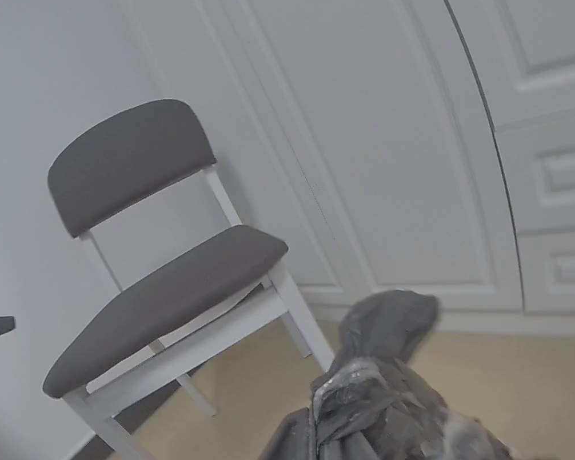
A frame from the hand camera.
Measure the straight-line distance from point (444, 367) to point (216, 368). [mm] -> approx 767mm
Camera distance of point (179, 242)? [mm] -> 1077mm or so.
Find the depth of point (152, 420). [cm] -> The camera is 84.1cm from point (152, 420).
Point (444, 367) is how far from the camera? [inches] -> Somewhere near 21.5in.
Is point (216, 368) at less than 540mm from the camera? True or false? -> False.
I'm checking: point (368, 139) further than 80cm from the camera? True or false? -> False.
